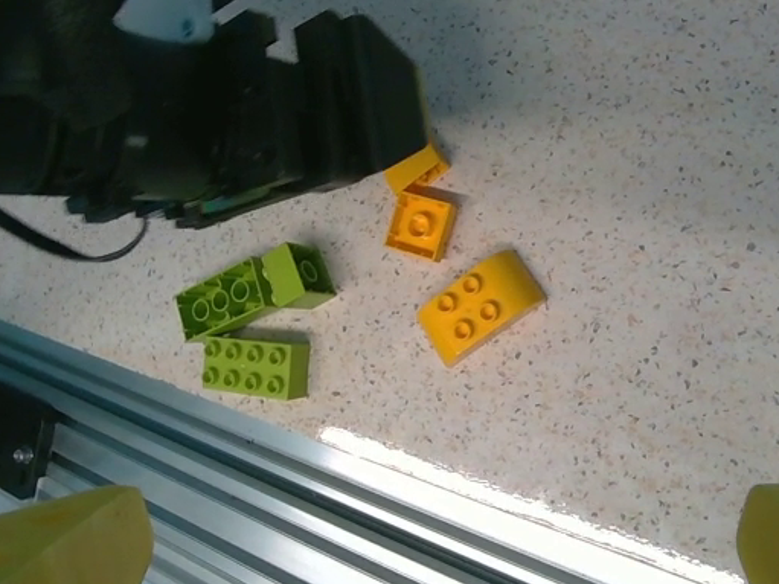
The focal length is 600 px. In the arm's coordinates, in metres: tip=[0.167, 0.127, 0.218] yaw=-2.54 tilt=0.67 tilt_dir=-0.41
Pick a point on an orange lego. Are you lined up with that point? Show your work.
Orange lego: pixel (497, 293)
Going straight down, the gripper lands at: (611, 401)
Error right in the picture ≈ -0.049 m
Error up in the picture ≈ 0.052 m
Picture right, in the arm's axes = (cos(yaw), sin(yaw)) = (cos(-2.54), sin(-2.54)) = (-0.824, -0.566)
Picture up, in the arm's axes = (-sin(yaw), cos(yaw)) = (0.566, -0.824)
Move = error right × picture right + error up × picture up = -0.049 × (-0.824, -0.566) + 0.052 × (0.566, -0.824) = (0.070, -0.015) m
New position = tip + move = (0.167, 0.127) + (0.070, -0.015) = (0.237, 0.112) m
Distance to move = √(0.070² + (-0.015)²) = 0.072 m
Lined up (within 0.02 m)? 0.072 ≥ 0.02, so no
